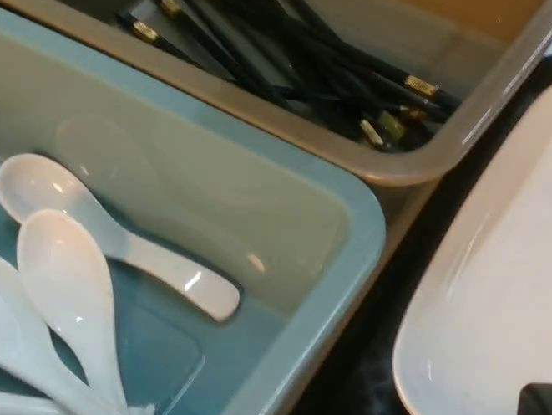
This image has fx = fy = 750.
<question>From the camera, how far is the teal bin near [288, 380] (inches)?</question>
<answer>9.8 in.</answer>
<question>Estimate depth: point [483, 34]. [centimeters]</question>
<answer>46.6 cm.</answer>
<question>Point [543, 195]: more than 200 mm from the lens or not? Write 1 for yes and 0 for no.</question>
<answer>1</answer>
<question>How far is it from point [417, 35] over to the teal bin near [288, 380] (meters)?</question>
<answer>0.287 m.</answer>
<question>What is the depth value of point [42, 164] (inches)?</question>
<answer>15.5 in.</answer>
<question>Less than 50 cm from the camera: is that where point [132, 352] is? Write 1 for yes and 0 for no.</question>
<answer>1</answer>
